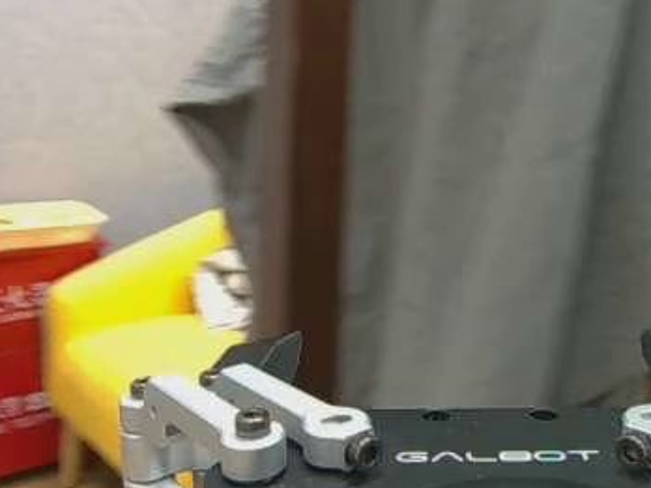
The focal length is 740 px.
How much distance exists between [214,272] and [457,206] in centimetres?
157.4

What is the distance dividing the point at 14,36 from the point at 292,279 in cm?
173.2

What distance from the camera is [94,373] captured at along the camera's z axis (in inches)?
66.27

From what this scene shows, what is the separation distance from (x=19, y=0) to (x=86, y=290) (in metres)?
0.724

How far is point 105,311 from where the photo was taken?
184.1 cm

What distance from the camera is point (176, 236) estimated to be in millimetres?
1953

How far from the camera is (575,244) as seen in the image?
29.5 cm

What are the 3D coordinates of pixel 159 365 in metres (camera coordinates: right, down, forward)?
(-0.335, 0.247, 1.617)

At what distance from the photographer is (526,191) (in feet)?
1.022

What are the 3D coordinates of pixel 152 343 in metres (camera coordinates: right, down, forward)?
(-0.377, 0.216, 1.737)

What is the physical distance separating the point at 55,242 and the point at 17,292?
0.452ft

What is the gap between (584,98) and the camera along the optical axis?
10.84 inches

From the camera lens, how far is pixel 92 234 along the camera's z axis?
190.1 cm

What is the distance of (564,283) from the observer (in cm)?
30.0

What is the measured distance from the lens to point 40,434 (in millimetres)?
1931

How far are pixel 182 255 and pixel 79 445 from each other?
1.644ft

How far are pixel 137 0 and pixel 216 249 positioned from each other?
709mm

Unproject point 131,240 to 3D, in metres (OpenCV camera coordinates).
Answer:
(-0.529, -0.016, 2.155)
